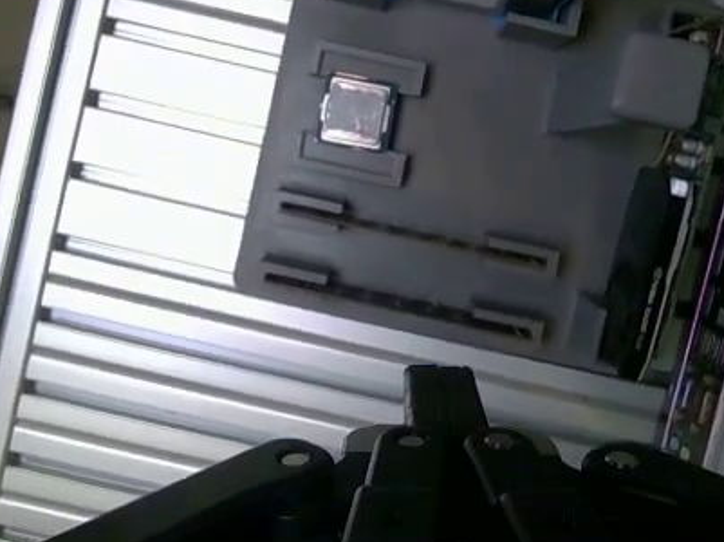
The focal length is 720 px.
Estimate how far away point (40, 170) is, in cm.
37.9
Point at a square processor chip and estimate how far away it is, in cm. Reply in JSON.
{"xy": [358, 105], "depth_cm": 35.9}
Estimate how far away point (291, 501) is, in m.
0.10
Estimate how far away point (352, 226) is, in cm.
36.8
